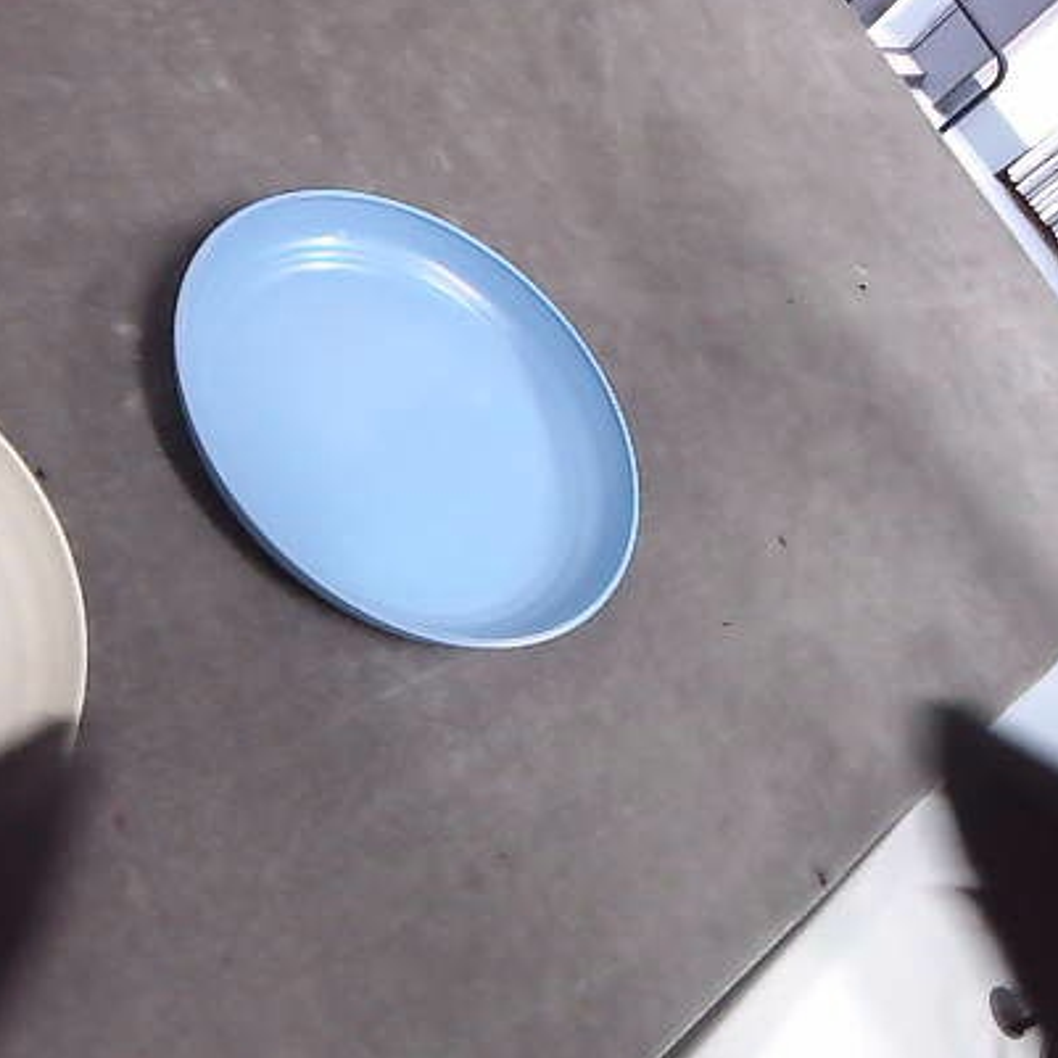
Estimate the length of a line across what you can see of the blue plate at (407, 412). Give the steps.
Actual span ≈ 19.6 cm
Opposite edges: (213, 230), (595, 612)
Apparent span = √((595 − 213)² + (612 − 230)²) = 540 px
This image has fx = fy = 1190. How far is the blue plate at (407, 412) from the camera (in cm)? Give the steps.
Depth = focal length × actual span ÷ apparent span = 1190 × 19.6 ÷ 540 = 43.2 cm
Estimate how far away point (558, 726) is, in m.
0.44
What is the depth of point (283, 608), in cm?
39.5
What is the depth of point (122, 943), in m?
0.32
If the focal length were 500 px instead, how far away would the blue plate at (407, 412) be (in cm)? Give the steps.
Depth = focal length × actual span ÷ apparent span = 500 × 19.6 ÷ 540 = 18.1 cm
